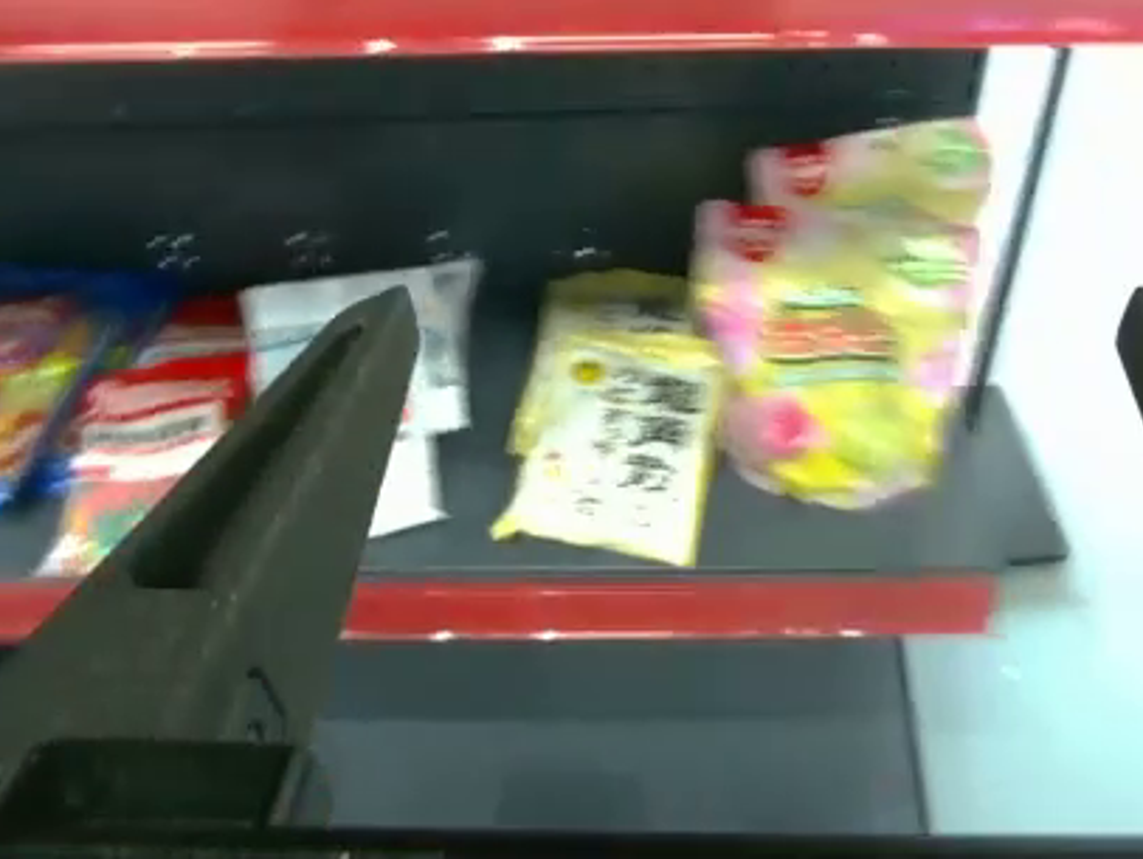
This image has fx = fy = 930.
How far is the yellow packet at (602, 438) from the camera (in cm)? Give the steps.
Actual size ≈ 12.5 cm
Edges: (539, 429), (712, 455)
Size in the image = √((712 - 539)² + (455 - 429)²) = 175 px
Distance from the camera = focal length × actual size / size in the image = 930 × 12.5 / 175 = 66.4 cm
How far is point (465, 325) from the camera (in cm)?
77.5
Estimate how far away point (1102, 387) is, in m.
1.464
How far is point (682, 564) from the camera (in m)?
0.611
